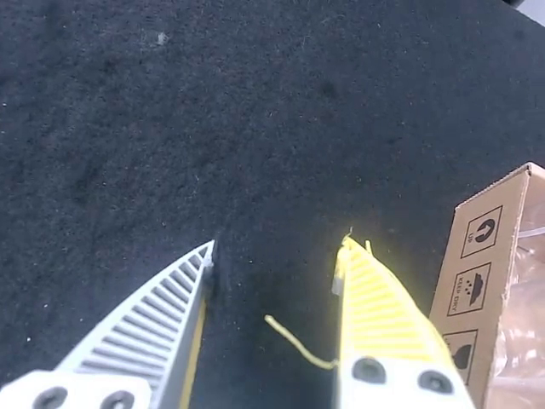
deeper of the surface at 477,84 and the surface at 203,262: The surface at 477,84
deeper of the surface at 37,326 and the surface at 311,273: The surface at 311,273
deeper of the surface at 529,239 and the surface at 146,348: The surface at 529,239
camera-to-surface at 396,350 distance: 3.4 inches
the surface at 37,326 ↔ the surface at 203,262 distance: 3.5 inches
